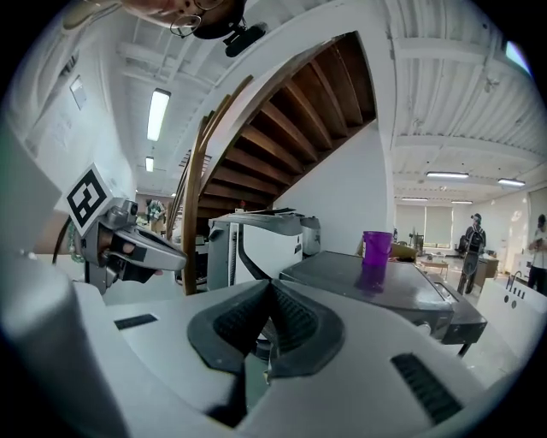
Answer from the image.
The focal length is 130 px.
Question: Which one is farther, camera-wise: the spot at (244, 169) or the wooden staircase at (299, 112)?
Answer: spot at (244, 169)

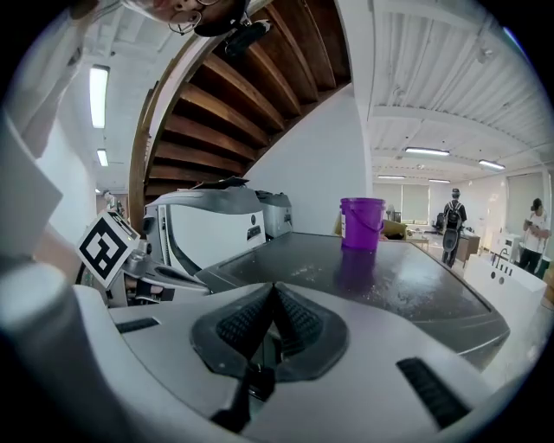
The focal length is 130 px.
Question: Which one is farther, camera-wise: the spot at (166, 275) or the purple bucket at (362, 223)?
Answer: purple bucket at (362, 223)

